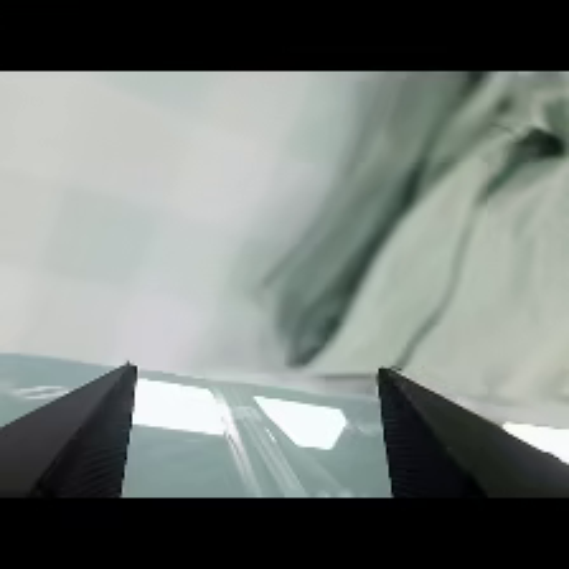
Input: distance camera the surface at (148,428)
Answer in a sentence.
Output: In this image, the depth of the surface at (148,428) is roughly 33.1 cm.
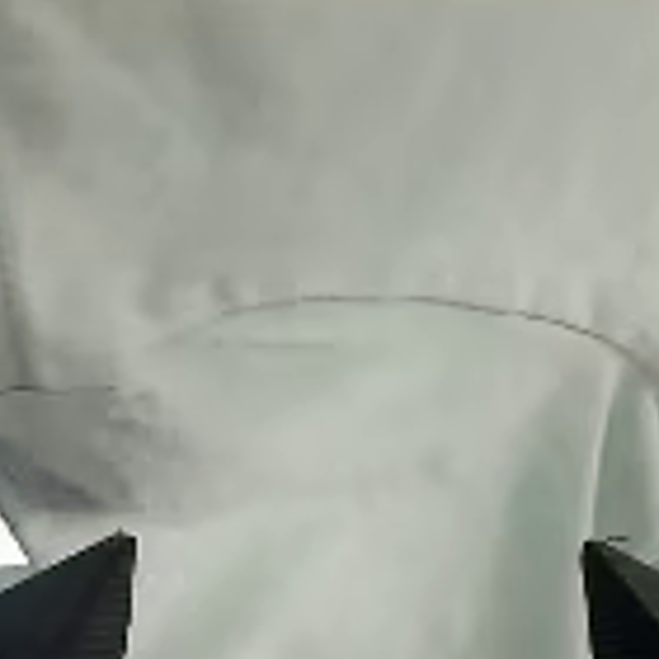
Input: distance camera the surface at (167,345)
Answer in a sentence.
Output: In this image, the depth of the surface at (167,345) is roughly 18.6 cm.
